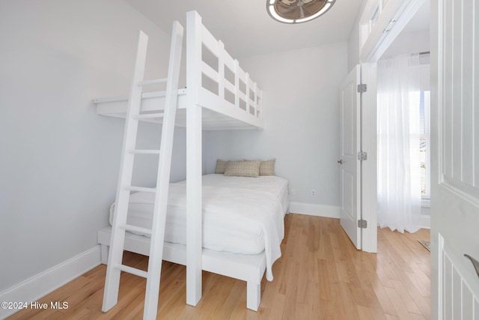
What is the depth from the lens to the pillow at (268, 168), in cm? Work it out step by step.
Opposite edges: (267, 159), (267, 175)
Real size across the view ≈ 26.6 cm
Size in the image = 175 − 159 = 16 px
Focal length ≈ 190 px
Distance from the camera = focal length × real size ÷ size in the image = 190 × 26.6 ÷ 16 = 315.9 cm
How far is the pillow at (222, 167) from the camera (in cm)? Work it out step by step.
Opposite edges: (222, 159), (219, 174)
Real size across the view ≈ 27.2 cm
Size in the image = √((222 − 219)² + (174 − 159)²) = 15 px
Distance from the camera = focal length × real size ÷ size in the image = 190 × 27.2 ÷ 15 = 344.5 cm
